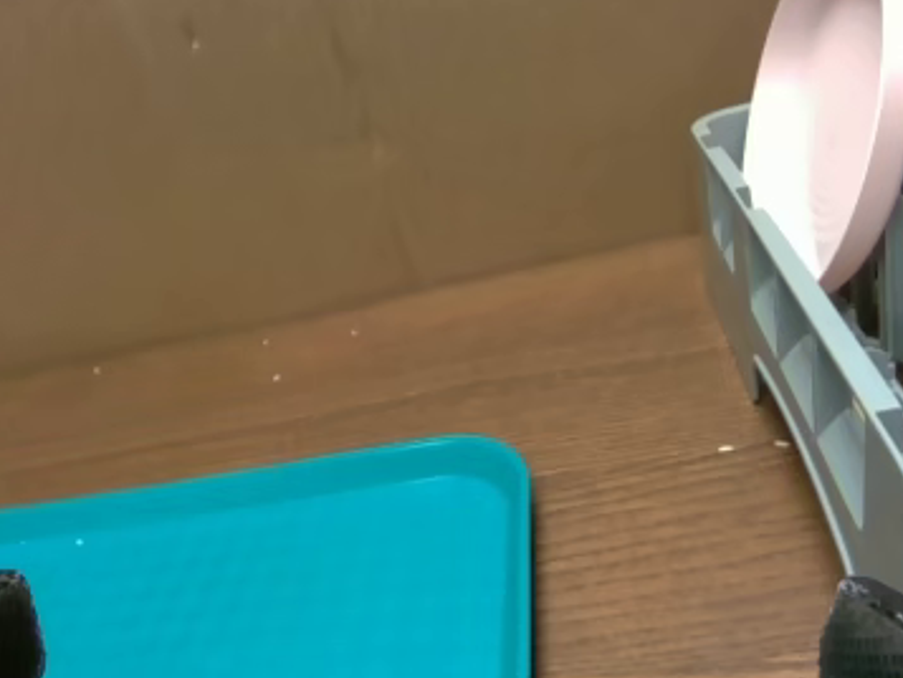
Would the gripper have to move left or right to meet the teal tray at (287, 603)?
Left
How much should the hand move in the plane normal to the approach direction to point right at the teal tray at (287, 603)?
66 millimetres left and 204 millimetres down
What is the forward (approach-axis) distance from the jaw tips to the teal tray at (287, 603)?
Approximately 216 millimetres
